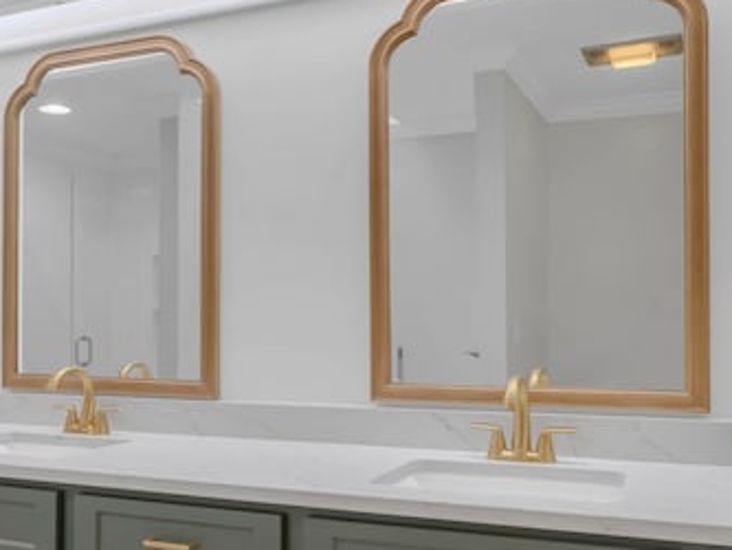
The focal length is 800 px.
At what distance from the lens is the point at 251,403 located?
235 cm

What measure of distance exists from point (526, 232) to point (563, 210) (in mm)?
108

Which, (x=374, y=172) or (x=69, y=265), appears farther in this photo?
(x=69, y=265)

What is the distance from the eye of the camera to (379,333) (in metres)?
2.23

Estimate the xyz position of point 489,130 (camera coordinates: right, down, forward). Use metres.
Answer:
(0.32, -0.38, 2.16)

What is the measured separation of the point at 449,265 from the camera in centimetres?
217

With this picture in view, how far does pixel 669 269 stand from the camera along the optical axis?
1974 mm

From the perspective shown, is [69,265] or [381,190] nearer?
[381,190]

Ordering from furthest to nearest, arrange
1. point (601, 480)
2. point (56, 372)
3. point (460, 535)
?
point (56, 372), point (601, 480), point (460, 535)

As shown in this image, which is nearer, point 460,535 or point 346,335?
point 460,535

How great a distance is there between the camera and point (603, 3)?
2.07m

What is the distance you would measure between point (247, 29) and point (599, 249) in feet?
4.10

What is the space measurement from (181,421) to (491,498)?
1233 mm

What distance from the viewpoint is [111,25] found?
263 cm

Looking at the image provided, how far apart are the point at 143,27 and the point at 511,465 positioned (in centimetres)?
178

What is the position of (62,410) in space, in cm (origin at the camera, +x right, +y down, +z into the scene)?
(-102, 45, 260)

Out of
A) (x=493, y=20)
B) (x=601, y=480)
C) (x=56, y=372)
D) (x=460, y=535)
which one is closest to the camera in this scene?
(x=460, y=535)

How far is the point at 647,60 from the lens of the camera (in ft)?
6.63

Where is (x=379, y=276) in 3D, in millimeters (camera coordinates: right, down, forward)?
(35, 5, 2248)

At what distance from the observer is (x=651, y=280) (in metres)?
1.99

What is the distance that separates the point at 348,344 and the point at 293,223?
399 mm

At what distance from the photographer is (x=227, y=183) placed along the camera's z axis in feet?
8.10

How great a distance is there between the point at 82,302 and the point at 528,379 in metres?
1.51
